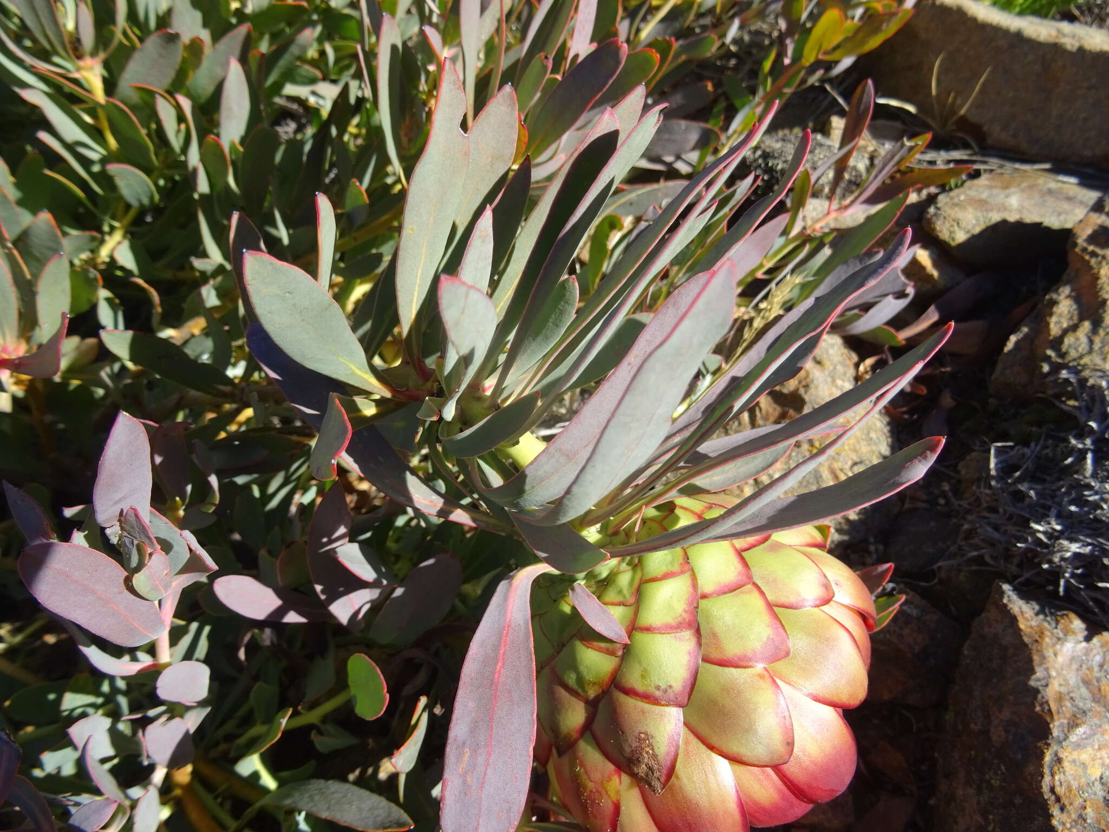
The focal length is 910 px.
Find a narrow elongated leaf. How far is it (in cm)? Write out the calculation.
Pixel: (431, 200)
Endpoints: (405, 335), (454, 66)
Span in pixels = sqrt((454 - 405)**2 + (335 - 66)**2) = 273 px
Actual span ~ 9.9 cm
Depth = focal length * actual span / span in pixels = 910 * 9.9 / 273 = 33.0 cm
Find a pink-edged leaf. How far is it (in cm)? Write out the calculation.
Pixel: (626, 405)
Endpoints: (533, 520), (734, 272)
Span in pixels = sqrt((734 - 533)**2 + (520 - 272)**2) = 319 px
Actual span ~ 9.7 cm
Depth = focal length * actual span / span in pixels = 910 * 9.7 / 319 = 27.7 cm
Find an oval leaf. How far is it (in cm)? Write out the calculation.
Pixel: (89, 592)
Endpoints: (24, 551), (157, 636)
Span in pixels = sqrt((157 - 24)**2 + (636 - 551)**2) = 158 px
Actual span ~ 5.7 cm
Depth = focal length * actual span / span in pixels = 910 * 5.7 / 158 = 32.8 cm
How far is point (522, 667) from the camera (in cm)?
33.9
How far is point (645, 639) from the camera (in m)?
0.348
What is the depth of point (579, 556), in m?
0.328
